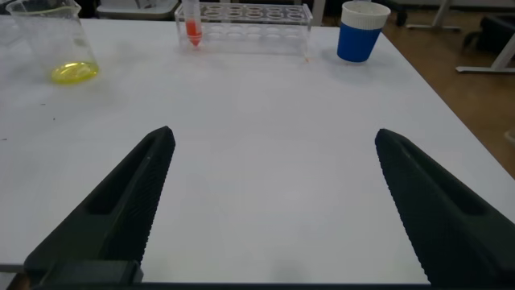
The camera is 22.4 cm above the table.
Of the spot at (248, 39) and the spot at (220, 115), the spot at (220, 115) is lower.
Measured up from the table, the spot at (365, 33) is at 6.2 cm.
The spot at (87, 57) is 3.1 cm above the table.
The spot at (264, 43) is 1.8 cm above the table.
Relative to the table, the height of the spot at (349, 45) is 3.6 cm.
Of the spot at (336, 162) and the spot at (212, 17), the spot at (336, 162) is lower.
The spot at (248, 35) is 2.8 cm above the table.
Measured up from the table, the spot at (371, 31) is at 6.5 cm.
